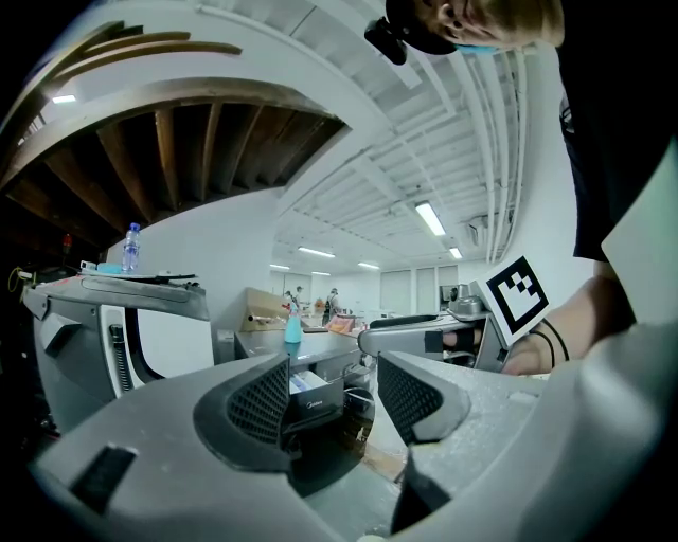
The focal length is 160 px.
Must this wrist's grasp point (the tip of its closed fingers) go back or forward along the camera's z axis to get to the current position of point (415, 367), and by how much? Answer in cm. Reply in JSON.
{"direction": "back", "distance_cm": 4.2}

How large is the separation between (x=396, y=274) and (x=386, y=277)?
411 mm

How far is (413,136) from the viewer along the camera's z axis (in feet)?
4.025

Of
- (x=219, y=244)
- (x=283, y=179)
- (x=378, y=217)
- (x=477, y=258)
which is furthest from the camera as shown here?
(x=477, y=258)

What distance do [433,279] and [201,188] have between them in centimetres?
629.4

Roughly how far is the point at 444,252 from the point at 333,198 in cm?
383.1

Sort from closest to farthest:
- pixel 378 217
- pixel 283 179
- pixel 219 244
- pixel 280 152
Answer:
pixel 280 152 < pixel 219 244 < pixel 283 179 < pixel 378 217

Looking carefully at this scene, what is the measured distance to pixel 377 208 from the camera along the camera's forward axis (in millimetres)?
2654

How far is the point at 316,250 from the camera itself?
4.685 m

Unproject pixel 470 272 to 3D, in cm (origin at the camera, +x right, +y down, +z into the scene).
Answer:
(434.5, 3.6, 432.5)

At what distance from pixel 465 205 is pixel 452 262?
3.349 meters

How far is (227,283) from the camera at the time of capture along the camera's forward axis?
1.543m

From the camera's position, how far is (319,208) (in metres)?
2.787

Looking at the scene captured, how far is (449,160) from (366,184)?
1.138 m

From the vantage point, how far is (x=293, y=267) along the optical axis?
17.059ft

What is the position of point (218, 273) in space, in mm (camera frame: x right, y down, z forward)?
(-1269, 23, 1479)

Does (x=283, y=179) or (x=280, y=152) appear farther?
(x=283, y=179)

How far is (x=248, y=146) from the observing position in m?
1.046

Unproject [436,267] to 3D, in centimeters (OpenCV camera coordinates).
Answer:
(357.9, -15.1, 521.0)

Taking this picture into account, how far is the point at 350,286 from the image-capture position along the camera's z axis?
5.708 m

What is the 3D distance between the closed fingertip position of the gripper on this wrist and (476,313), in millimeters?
119

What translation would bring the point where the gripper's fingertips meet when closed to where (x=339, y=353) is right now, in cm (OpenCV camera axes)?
(0.0, 29.6, 52.8)

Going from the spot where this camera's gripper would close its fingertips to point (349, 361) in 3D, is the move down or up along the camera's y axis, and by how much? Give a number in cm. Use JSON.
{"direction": "down", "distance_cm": 34.0}

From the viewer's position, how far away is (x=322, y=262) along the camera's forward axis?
5.246 m

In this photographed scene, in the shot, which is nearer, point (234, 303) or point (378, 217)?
point (234, 303)

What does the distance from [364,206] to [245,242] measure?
1.997 m

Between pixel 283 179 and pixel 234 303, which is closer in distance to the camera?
pixel 234 303
